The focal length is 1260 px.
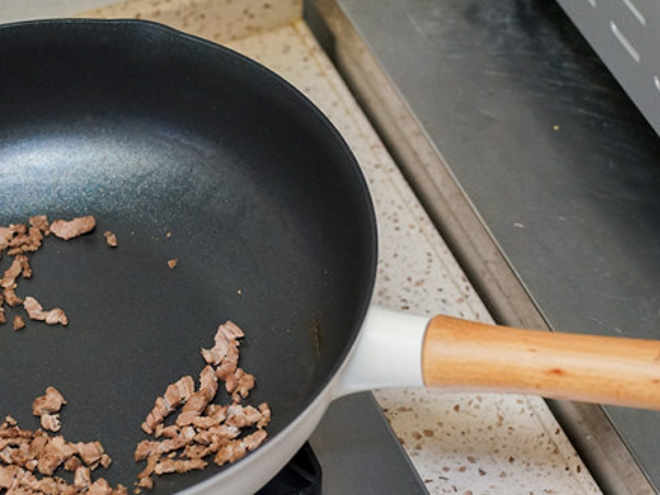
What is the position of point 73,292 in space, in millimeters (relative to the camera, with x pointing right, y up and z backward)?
(-162, -28, -786)

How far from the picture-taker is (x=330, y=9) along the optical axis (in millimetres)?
998

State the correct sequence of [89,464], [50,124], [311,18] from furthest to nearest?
[311,18] → [50,124] → [89,464]

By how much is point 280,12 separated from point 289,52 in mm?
36

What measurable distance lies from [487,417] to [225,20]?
0.41 m

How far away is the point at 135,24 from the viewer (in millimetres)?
805

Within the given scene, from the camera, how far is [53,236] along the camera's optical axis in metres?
0.81

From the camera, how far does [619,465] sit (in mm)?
738

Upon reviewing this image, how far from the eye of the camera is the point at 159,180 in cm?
84

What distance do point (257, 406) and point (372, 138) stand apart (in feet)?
0.96

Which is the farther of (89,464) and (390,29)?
(390,29)

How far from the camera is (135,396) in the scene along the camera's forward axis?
730mm

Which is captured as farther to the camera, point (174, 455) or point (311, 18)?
point (311, 18)

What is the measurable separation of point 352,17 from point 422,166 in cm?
14

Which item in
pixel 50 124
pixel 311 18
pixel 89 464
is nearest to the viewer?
pixel 89 464

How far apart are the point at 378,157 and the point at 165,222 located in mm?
188

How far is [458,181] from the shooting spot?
86 centimetres

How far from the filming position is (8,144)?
846 mm

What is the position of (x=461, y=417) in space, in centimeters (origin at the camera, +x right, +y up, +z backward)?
(8, -10, -77)

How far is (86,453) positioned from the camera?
69 centimetres

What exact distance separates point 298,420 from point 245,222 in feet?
0.85

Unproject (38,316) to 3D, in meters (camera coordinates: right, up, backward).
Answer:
(-0.18, -0.04, -0.77)
